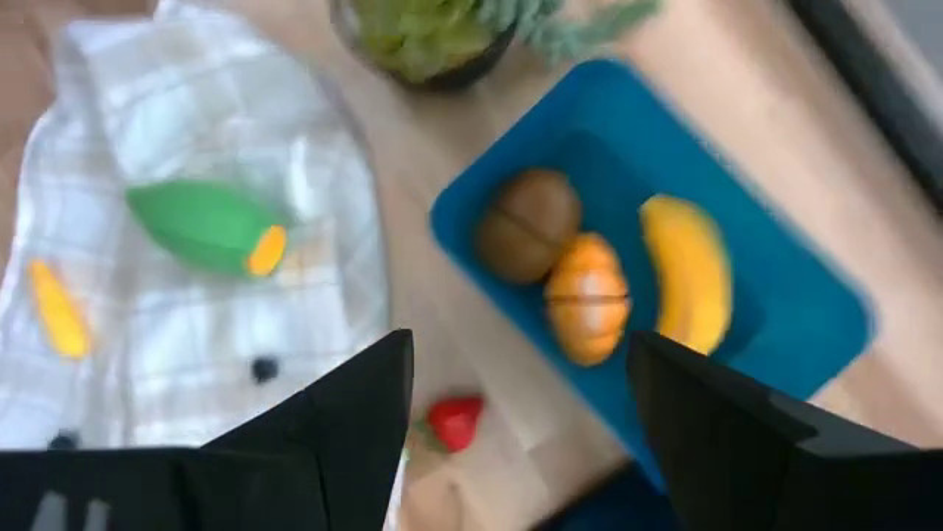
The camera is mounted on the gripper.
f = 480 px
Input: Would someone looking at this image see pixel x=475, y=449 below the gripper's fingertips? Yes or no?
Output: Yes
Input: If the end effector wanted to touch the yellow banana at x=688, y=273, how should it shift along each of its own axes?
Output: Right 9.9 cm, down 3.7 cm, forward 14.1 cm
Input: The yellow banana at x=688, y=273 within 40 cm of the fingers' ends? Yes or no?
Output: Yes
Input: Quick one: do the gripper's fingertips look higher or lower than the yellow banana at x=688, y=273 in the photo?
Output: Lower
